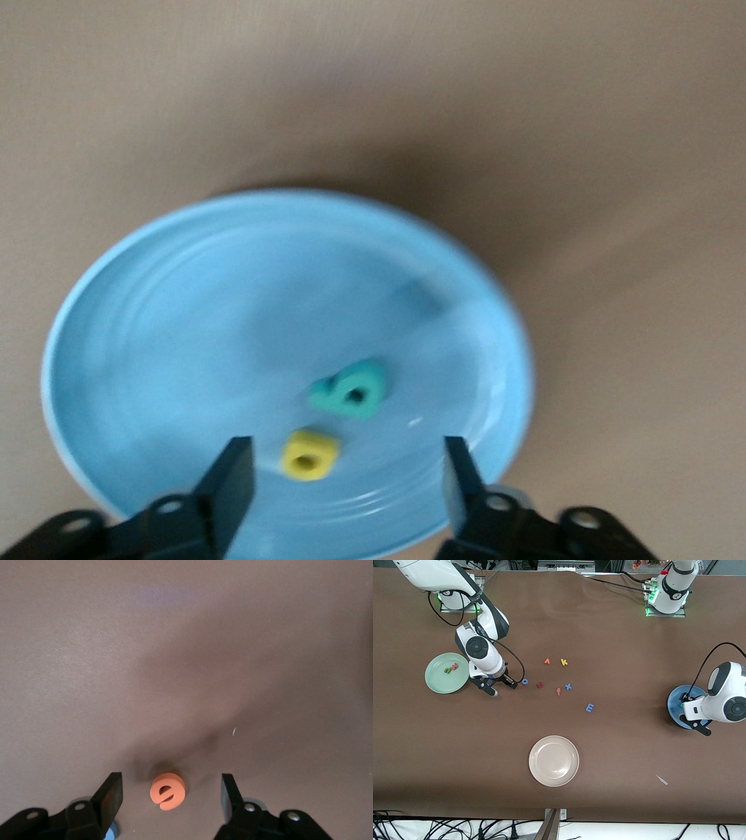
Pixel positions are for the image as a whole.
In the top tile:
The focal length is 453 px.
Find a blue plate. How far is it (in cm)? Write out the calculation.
Pixel: (175, 351)
Endpoints: (40, 375), (532, 375)
Apparent size = 532 − 40 = 492 px
Physical size ≈ 19.2 cm
Depth = focal length × physical size ÷ apparent size = 453 × 19.2 ÷ 492 = 17.7 cm
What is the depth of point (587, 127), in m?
0.169
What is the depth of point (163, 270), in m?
0.167
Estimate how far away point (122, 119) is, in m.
0.155
